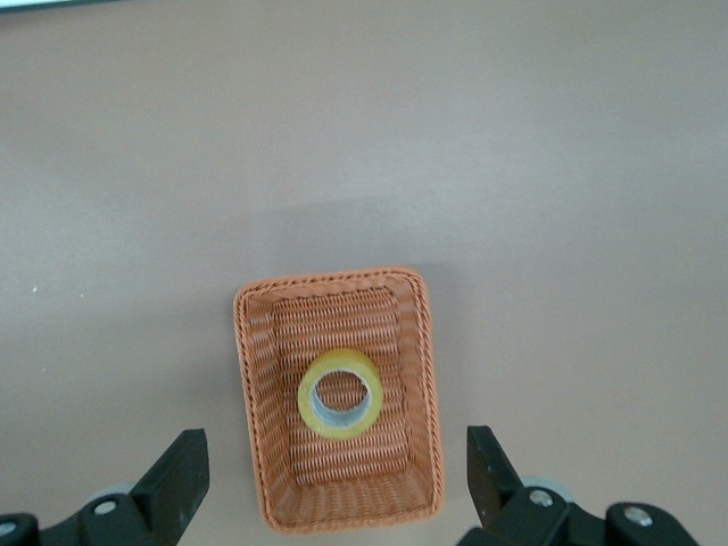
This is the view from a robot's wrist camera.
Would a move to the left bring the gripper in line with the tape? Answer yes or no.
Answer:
yes
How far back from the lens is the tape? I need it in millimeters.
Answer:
approx. 585 millimeters
